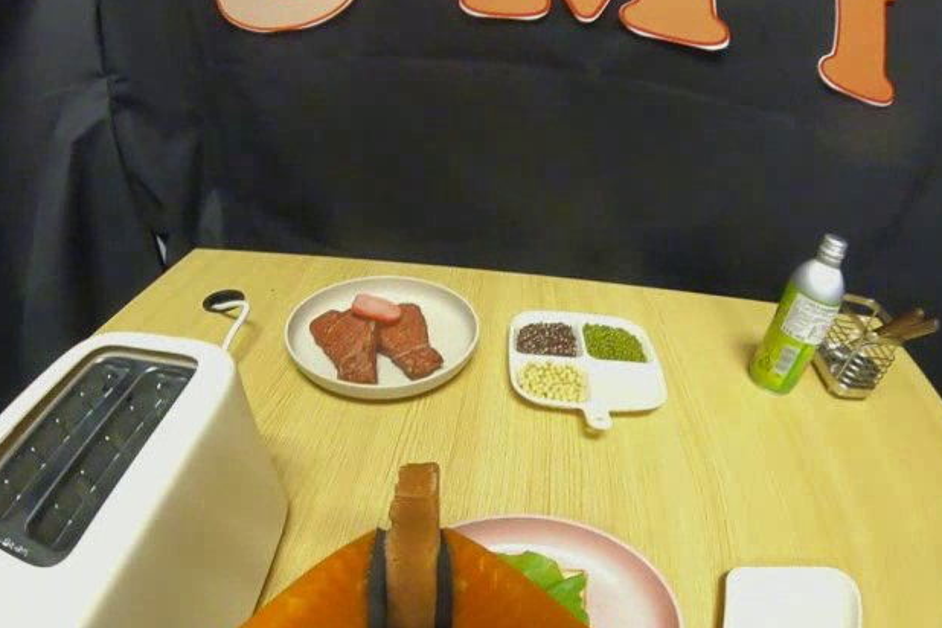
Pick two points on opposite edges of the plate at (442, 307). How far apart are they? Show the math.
True size ~ 19.8 cm
Edge pixels: (285, 337), (477, 337)
Apparent size = 477 - 285 = 192 px
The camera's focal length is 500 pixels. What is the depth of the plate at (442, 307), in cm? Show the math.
Depth = focal length * true size / apparent size = 500 * 19.8 / 192 = 51.6 cm
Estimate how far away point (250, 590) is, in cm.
24.5
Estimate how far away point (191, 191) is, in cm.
87.2
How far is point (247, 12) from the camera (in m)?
0.606
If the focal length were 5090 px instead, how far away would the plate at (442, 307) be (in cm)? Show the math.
Depth = focal length * true size / apparent size = 5090 * 19.8 / 192 = 524.9 cm
